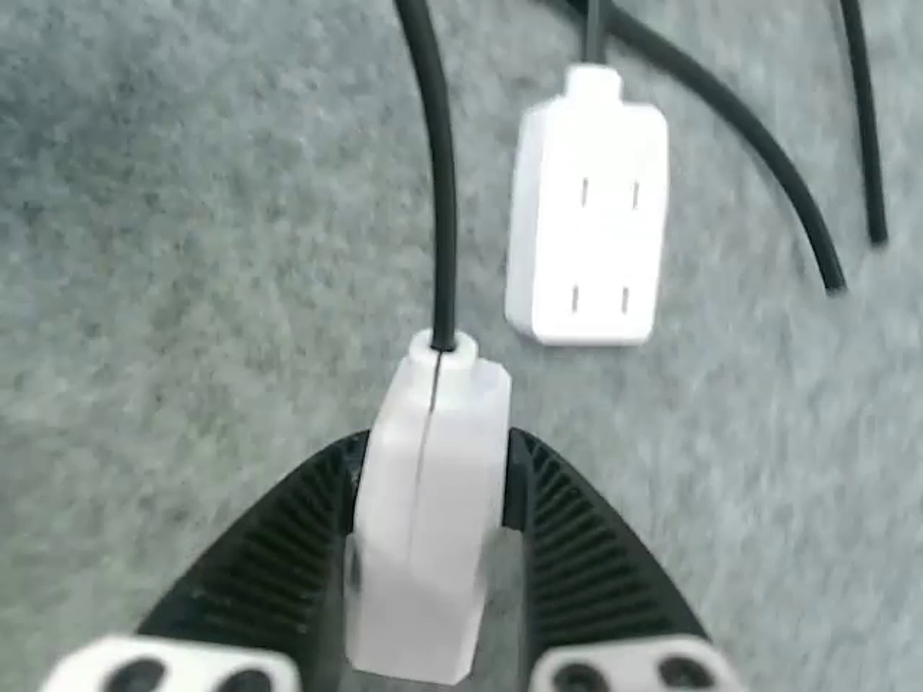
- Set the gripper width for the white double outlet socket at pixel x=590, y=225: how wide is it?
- Approximately 3.4 centimeters
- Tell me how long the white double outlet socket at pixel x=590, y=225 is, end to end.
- Approximately 5.9 centimeters
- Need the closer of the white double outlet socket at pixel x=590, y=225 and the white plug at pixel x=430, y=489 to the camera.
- The white plug
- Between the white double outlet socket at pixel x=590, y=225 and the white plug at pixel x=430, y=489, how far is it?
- Approximately 6.5 centimeters
